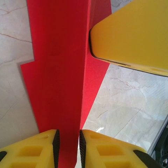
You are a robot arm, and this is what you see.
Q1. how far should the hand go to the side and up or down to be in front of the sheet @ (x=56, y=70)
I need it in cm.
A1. left 0.8 and up 4.4

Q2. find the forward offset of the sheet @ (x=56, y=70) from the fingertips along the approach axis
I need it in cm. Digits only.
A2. 1.0

